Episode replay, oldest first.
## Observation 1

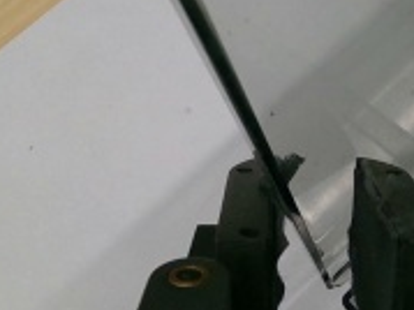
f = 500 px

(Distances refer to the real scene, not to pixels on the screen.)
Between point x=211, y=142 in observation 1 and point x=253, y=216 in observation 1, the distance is 14 centimetres.
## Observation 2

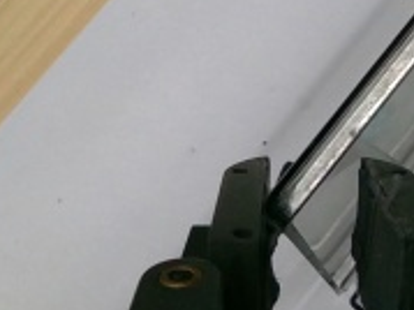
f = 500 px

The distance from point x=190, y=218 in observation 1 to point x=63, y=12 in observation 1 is 15 centimetres.
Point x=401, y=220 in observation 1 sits 8 centimetres from the camera.
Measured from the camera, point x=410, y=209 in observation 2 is 9 centimetres away.
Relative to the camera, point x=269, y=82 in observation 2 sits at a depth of 27 centimetres.
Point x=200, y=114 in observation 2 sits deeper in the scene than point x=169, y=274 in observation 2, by 20 centimetres.
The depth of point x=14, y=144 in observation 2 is 31 centimetres.
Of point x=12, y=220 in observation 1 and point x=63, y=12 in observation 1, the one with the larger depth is point x=63, y=12 in observation 1.
